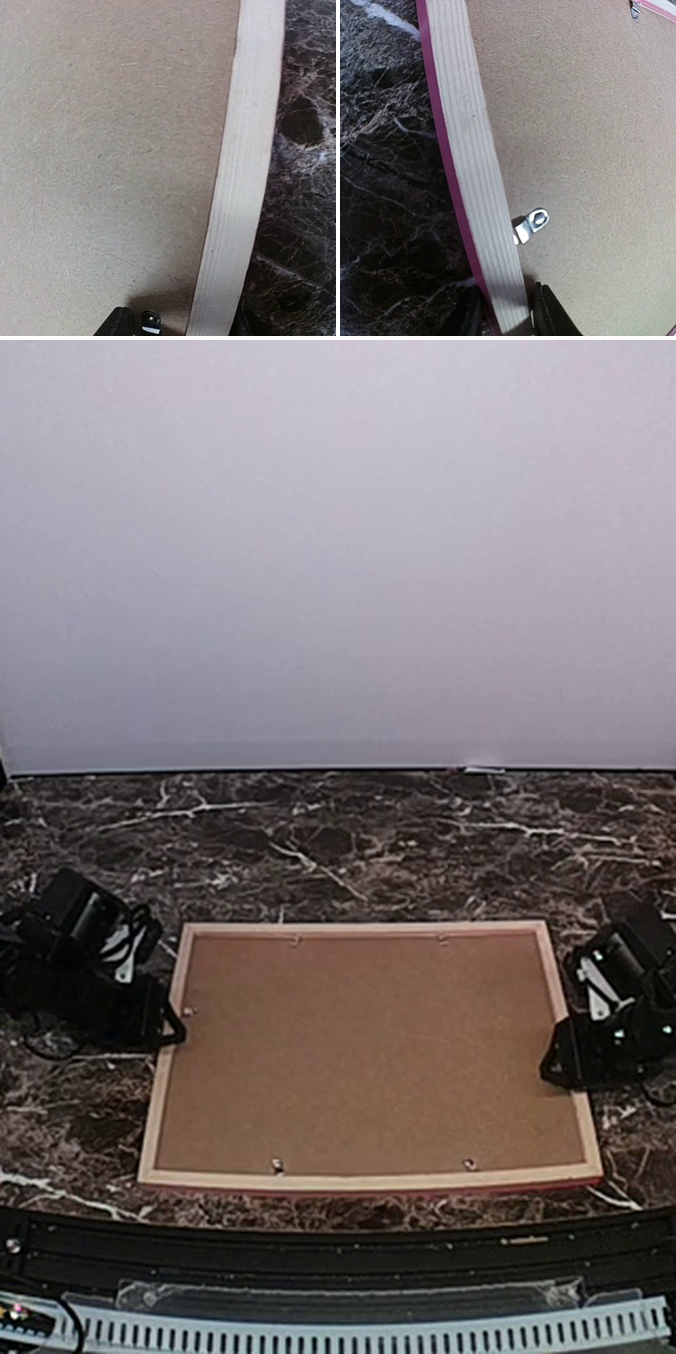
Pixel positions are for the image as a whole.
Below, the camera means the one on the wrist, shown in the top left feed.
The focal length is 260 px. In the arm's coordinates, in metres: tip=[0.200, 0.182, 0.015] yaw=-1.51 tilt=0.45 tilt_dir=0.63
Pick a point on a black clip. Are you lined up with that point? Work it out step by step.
Black clip: pixel (149, 332)
Going straight down, the gripper lands at: (181, 318)
Gap right in the picture ≈ -0.012 m
Gap up in the picture ≈ -0.007 m
Picture right, in the arm's axes = (cos(yaw), sin(yaw)) = (cos(-1.51), sin(-1.51)) = (0.061, -0.998)
Picture up, in the arm's axes = (-sin(yaw), cos(yaw)) = (0.998, 0.061)
Move = gap right × picture right + gap up × picture up = -0.012 × (0.061, -0.998) + (-0.007) × (0.998, 0.061) = (-0.008, 0.012) m
Goal = tip + move = (0.200, 0.182) + (-0.008, 0.012) = (0.192, 0.194) m
Length of the move = √((-0.008)² + 0.012²) = 0.014 m
Lined up (within 0.02 m)? 0.014 < 0.02, so yes
